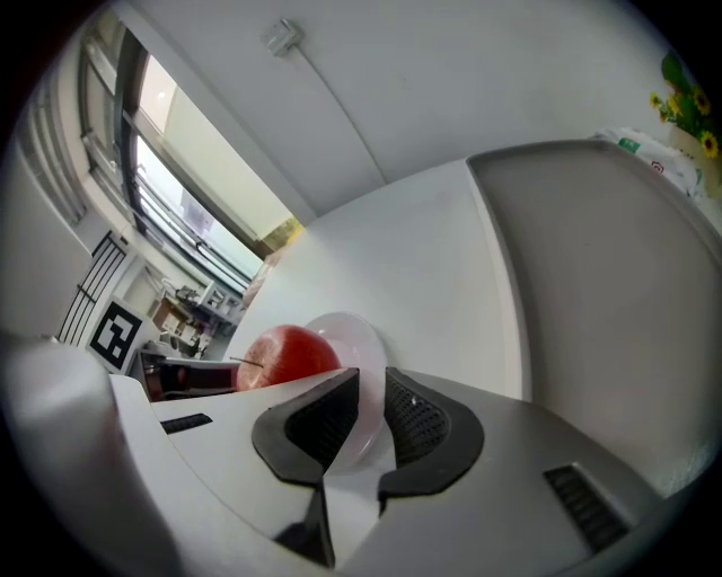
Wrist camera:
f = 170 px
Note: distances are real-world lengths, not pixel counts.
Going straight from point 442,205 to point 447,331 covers 186 mm.
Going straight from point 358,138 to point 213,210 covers 1317 mm.
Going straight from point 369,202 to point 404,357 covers 355 mm.
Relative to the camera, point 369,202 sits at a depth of 376 mm.
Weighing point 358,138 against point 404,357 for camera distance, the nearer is point 404,357.
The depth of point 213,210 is 986 mm.
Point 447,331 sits 124 mm from the camera.
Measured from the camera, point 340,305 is 215 mm away.
